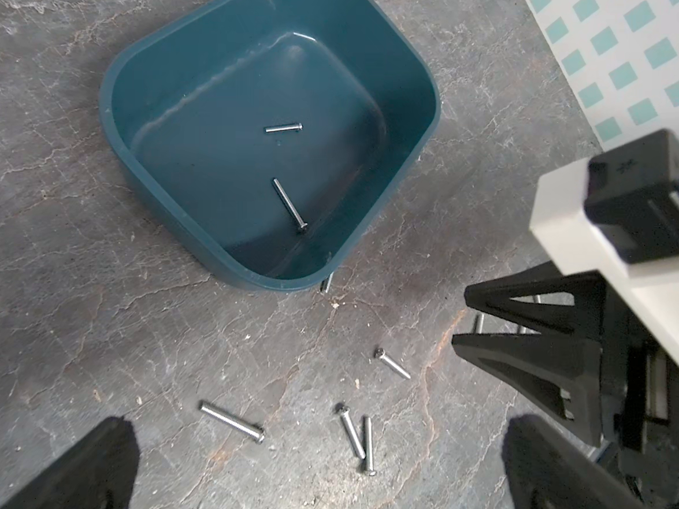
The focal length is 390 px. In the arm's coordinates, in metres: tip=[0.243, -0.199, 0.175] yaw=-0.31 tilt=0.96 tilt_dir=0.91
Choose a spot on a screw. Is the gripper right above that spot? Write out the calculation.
Screw: pixel (342, 409)
Going straight down, the gripper lands at: (195, 419)
Offset right in the image ≈ 0.098 m
Offset up in the image ≈ 0.004 m
Image right, in the arm's axes = (cos(yaw), sin(yaw)) = (cos(-0.31), sin(-0.31)) = (0.952, -0.305)
Image up, in the arm's axes = (-sin(yaw), cos(yaw)) = (0.305, 0.952)
Move = offset right × image right + offset up × image up = 0.098 × (0.952, -0.305) + 0.004 × (0.305, 0.952) = (0.095, -0.026) m
New position = tip + move = (0.243, -0.199) + (0.095, -0.026) = (0.338, -0.225) m
Distance to move = √(0.095² + (-0.026)²) = 0.098 m
Lined up (within 0.02 m)? 0.098 ≥ 0.02, so no
